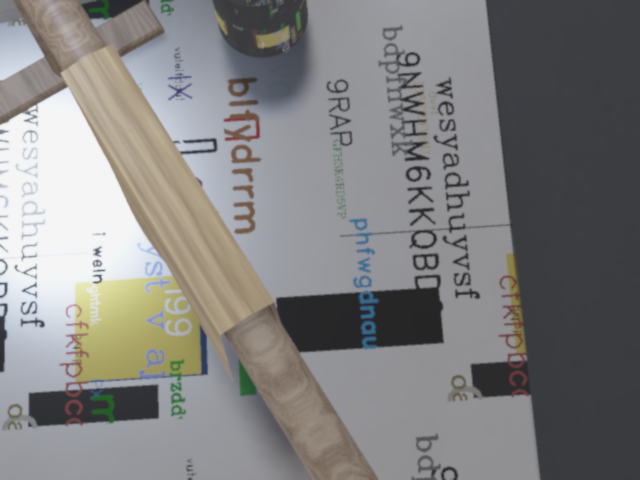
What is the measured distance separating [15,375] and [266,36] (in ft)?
1.05

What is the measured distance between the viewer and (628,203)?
170.6 centimetres

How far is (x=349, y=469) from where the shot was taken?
62.0 centimetres

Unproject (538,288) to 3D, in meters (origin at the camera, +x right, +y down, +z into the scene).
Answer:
(0.289, 0.064, 1.676)

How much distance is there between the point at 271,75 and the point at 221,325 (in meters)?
0.41

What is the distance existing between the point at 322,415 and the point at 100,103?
205mm

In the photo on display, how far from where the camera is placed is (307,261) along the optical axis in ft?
3.19

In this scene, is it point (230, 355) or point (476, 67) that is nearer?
point (230, 355)

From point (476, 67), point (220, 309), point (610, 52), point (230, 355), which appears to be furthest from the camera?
point (610, 52)

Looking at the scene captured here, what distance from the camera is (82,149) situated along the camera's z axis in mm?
1005

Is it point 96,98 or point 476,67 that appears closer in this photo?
point 96,98

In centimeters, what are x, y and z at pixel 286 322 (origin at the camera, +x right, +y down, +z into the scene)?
(-2.5, 6.2, 95.9)

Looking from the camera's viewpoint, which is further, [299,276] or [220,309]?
[299,276]

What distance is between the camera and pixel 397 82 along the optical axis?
1.01 metres

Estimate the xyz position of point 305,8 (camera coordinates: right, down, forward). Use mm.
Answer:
(-11, -182, 996)

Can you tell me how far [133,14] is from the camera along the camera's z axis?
1024 mm

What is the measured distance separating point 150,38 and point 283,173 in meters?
0.16

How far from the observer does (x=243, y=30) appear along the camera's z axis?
97.3cm

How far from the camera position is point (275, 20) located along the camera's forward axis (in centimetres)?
96.0

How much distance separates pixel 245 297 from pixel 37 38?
1.285ft

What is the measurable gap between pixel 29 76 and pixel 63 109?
0.04 meters

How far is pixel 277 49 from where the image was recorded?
1.01 m

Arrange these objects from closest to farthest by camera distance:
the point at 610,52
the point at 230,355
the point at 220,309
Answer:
the point at 220,309 → the point at 230,355 → the point at 610,52
